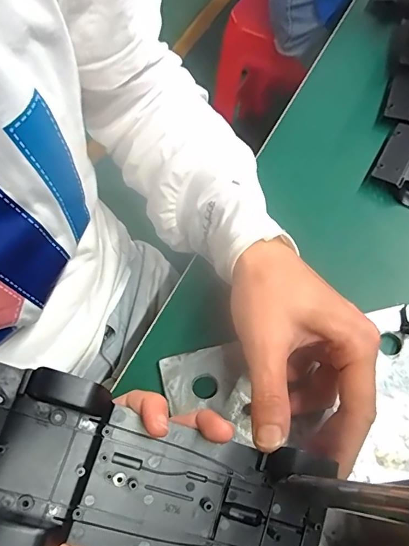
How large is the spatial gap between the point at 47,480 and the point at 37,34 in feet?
0.742

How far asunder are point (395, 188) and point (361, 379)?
0.705 feet

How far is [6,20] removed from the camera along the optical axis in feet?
0.746

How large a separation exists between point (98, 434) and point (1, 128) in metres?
0.167

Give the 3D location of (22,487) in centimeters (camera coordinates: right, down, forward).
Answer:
(-8.2, 9.6, 17.4)

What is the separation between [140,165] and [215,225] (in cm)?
11.1

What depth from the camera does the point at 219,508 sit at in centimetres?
19.8

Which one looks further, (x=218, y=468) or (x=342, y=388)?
(x=342, y=388)

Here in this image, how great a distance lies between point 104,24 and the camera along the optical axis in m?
0.299

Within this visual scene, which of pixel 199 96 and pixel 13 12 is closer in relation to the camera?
pixel 13 12

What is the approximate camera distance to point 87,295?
39.4 centimetres

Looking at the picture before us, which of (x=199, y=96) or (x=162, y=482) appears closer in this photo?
(x=162, y=482)

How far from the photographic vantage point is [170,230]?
35.0 cm

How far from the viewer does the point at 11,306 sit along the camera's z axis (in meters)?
0.285

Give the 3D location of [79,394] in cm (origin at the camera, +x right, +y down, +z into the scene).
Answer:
(-5.6, 5.5, 18.3)

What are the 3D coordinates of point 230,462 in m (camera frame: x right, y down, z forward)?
(0.014, 0.100, 0.206)

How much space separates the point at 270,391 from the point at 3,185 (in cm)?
19.0

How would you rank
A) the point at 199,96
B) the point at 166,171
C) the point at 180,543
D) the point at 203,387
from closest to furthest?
the point at 180,543
the point at 203,387
the point at 166,171
the point at 199,96

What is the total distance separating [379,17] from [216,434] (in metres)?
0.512

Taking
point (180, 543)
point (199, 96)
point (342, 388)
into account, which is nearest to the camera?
point (180, 543)

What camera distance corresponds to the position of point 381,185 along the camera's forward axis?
1.265ft

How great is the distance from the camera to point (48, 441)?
18.3 centimetres

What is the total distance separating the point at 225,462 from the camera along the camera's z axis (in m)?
0.206
